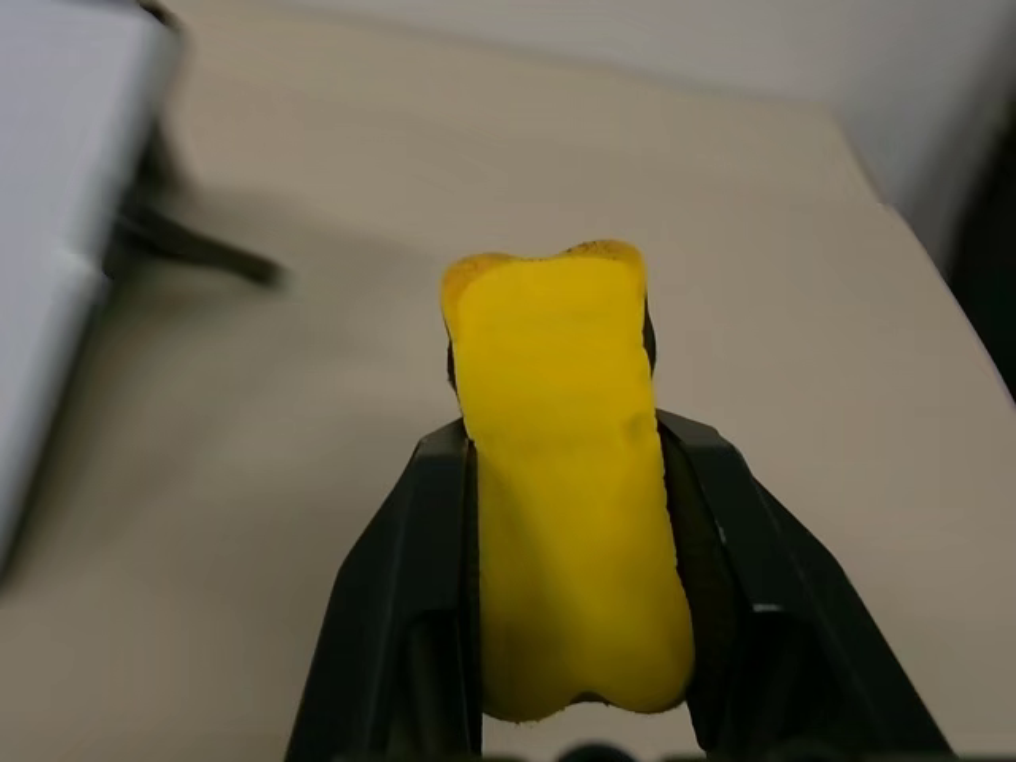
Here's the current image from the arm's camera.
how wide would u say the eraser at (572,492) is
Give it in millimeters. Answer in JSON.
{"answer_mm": 24}
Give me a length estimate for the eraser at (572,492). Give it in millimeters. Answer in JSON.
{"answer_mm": 58}
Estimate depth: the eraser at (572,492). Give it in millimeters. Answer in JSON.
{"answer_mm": 77}
